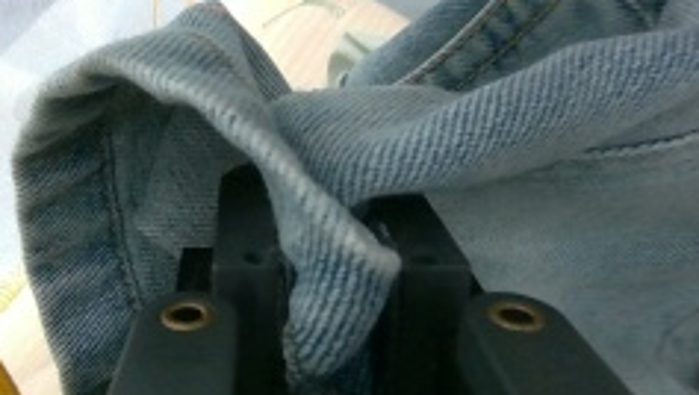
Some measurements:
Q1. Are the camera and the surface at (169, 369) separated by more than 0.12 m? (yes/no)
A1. No

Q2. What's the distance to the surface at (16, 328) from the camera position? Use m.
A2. 0.300 m

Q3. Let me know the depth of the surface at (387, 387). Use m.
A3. 0.082 m

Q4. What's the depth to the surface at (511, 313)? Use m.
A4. 0.076 m

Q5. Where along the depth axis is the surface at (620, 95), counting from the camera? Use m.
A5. 0.091 m

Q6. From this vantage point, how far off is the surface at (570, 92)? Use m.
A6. 0.090 m

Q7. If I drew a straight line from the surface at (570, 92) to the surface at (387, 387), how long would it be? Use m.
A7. 0.046 m

